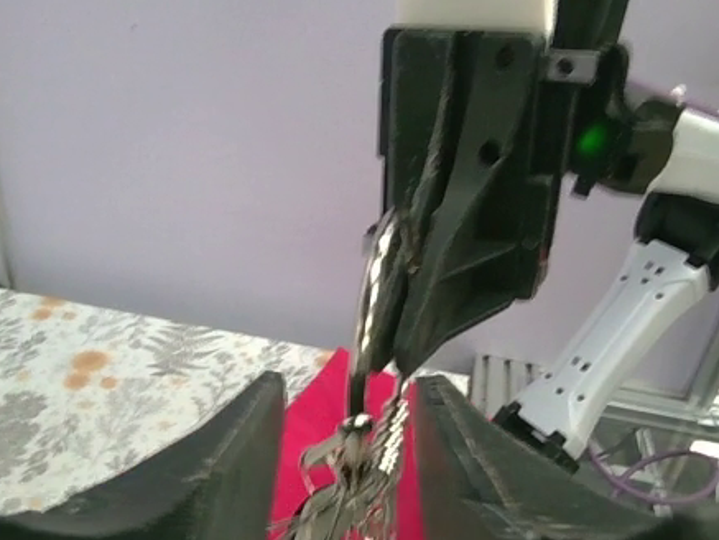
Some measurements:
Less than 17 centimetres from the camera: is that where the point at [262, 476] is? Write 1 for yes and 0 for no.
1

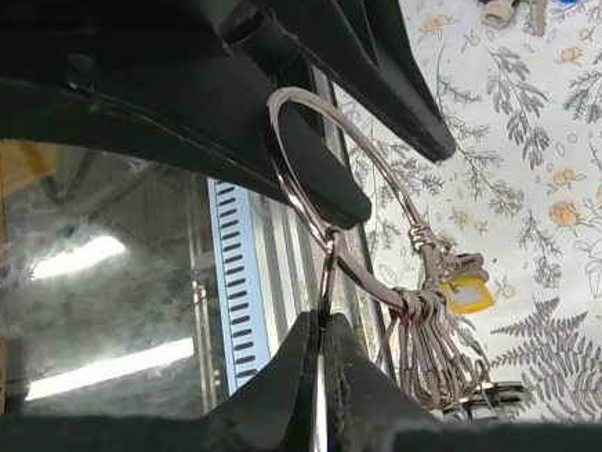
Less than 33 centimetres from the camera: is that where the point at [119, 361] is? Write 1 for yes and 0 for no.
0

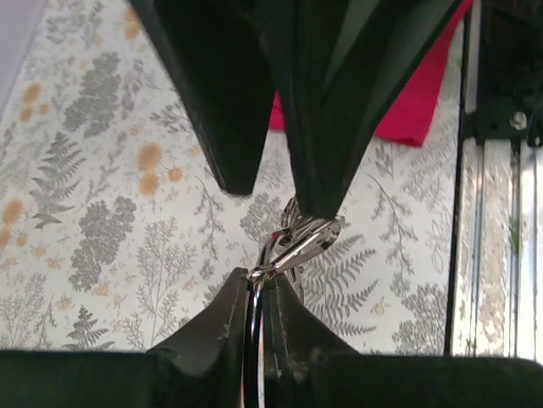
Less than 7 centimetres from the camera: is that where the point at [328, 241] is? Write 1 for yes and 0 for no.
0

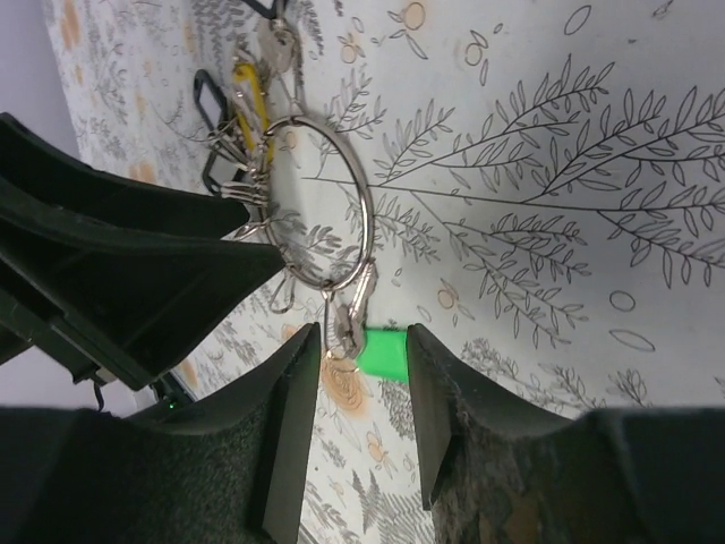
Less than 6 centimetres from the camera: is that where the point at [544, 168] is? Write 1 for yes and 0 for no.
0

